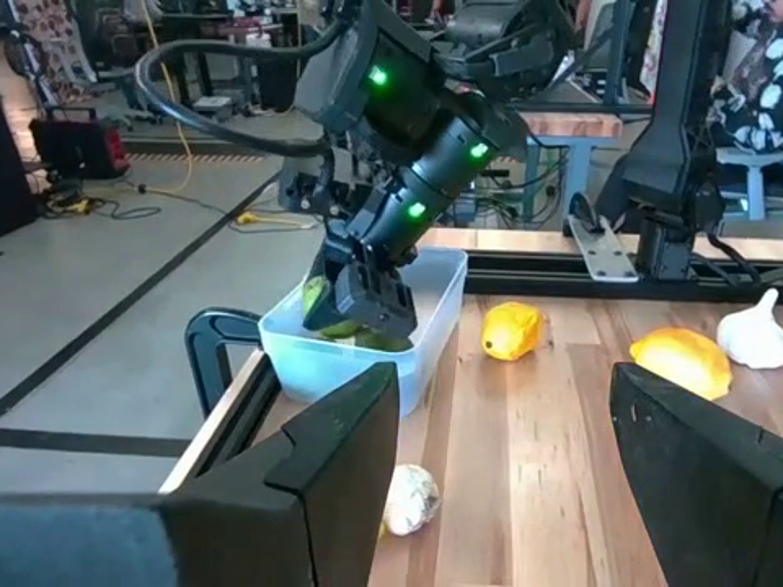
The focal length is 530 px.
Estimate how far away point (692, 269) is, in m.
0.586
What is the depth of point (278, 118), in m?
5.151
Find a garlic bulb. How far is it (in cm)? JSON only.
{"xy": [411, 507], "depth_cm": 30.2}
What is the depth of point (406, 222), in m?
0.368
